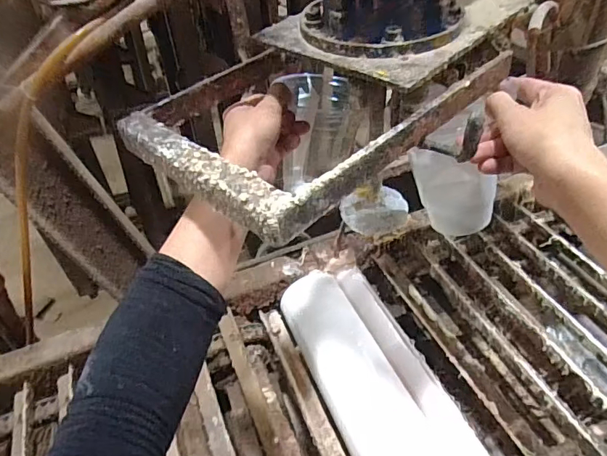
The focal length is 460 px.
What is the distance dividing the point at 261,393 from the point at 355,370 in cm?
14.3

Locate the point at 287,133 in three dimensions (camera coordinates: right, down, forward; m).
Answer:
(-0.016, -0.095, 0.465)

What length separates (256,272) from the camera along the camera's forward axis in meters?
0.837

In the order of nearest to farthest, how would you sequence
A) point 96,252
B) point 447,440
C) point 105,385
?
point 105,385, point 447,440, point 96,252

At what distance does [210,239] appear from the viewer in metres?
0.354

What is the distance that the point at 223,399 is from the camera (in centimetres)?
80.7

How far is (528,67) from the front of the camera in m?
0.806

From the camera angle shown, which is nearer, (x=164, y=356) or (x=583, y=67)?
(x=164, y=356)

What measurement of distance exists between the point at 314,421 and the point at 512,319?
0.370 m

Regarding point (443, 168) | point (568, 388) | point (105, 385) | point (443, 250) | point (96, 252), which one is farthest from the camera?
point (96, 252)

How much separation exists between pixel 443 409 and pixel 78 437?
1.715 ft

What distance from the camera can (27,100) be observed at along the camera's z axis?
660 mm

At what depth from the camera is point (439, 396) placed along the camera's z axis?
0.654 m

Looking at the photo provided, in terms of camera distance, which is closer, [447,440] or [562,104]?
[562,104]

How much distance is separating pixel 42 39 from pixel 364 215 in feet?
1.726

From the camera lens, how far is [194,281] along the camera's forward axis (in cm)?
33.6

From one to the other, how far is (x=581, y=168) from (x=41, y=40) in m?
0.700

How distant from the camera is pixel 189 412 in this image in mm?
703

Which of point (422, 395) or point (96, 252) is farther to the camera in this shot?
point (96, 252)

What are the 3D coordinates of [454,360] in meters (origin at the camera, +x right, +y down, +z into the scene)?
(0.225, 0.198, 0.686)

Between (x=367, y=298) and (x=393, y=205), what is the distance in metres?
0.292

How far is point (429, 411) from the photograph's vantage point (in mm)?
650

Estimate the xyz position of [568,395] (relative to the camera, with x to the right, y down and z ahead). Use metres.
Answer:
(0.399, 0.252, 0.691)
